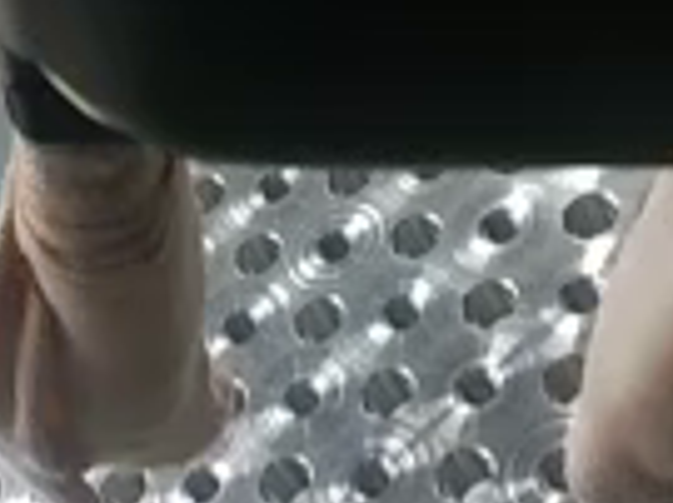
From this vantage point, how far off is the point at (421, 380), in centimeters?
22.1 centimeters
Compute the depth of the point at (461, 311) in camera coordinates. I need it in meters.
0.225 meters
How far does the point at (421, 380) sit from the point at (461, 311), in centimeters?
1.3 centimeters
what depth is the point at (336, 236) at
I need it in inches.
9.7 inches
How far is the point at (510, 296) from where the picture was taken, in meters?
0.223 meters
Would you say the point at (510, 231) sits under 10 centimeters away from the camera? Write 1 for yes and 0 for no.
0
